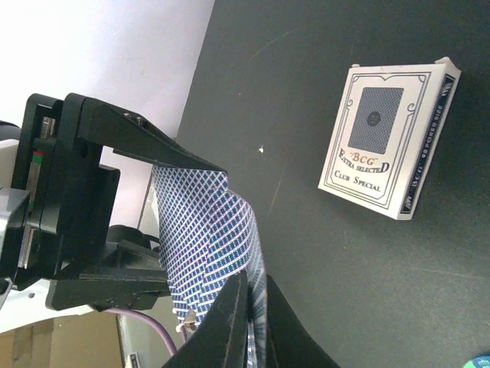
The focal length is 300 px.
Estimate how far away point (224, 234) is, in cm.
13.1
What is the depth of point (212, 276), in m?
0.133
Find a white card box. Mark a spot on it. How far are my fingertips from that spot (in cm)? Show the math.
Where the fingertips would meet: at (250, 289), depth: about 9.6 cm
White card box: at (390, 139), depth: about 17.9 cm
Forward = object depth - fingertip depth = 17.9 - 9.6 = 8.3 cm
Right of the fingertips: about 8.7 cm
Down from the fingertips: about -6.1 cm
Total distance = sqrt(forward^2 + right^2 + down^2) = sqrt(8.3^2 + 8.7^2 + (-6.1)^2) = 13.5 cm
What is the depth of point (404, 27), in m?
0.196
